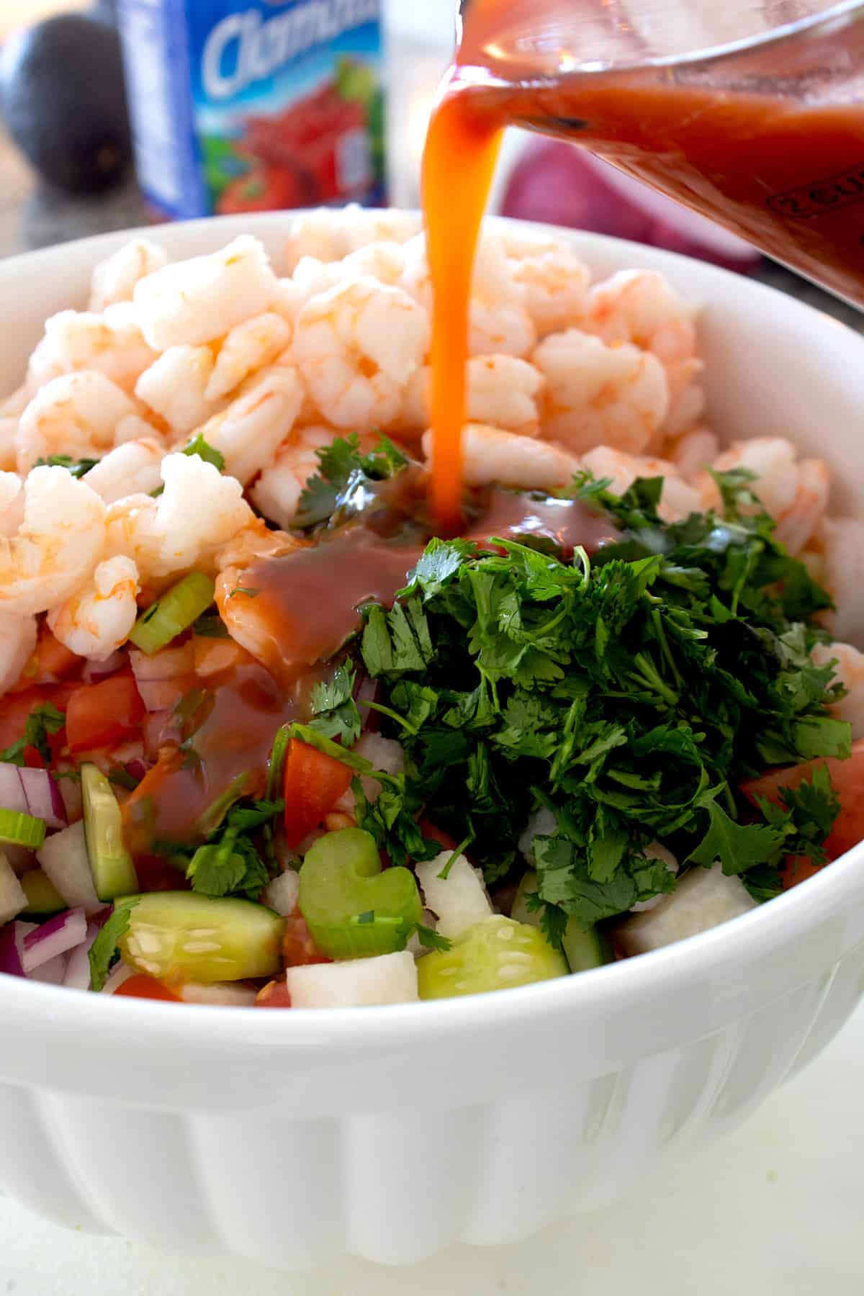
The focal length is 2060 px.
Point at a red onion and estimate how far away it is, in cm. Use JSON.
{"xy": [613, 205], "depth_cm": 62.6}
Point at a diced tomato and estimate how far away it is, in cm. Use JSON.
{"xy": [311, 788], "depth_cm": 34.3}
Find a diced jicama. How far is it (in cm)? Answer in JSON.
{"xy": [685, 911], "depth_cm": 33.5}
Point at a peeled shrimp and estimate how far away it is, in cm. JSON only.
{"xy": [653, 333], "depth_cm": 44.3}
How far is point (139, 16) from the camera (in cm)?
58.4
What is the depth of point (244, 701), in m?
0.35
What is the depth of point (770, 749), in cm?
35.7
